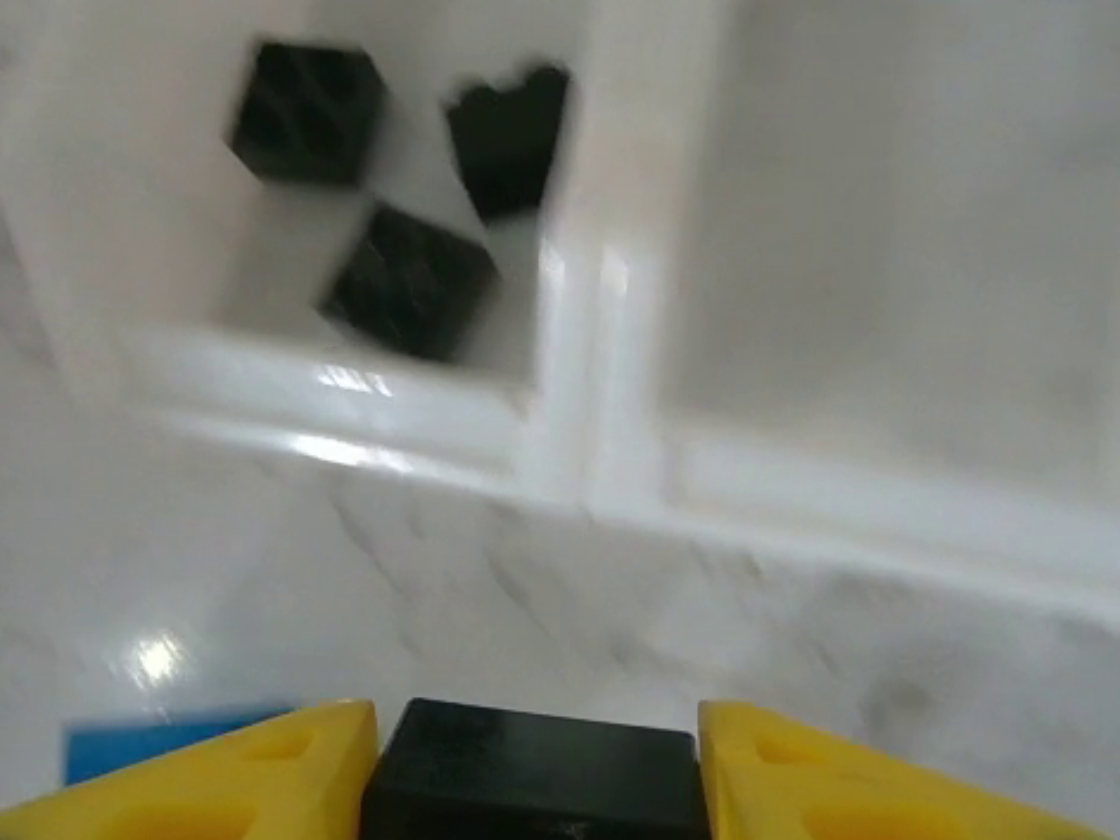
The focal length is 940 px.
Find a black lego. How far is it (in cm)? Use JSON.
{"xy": [532, 800], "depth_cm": 7.8}
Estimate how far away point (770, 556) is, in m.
0.214
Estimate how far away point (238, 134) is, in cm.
23.9
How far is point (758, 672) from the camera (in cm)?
20.9
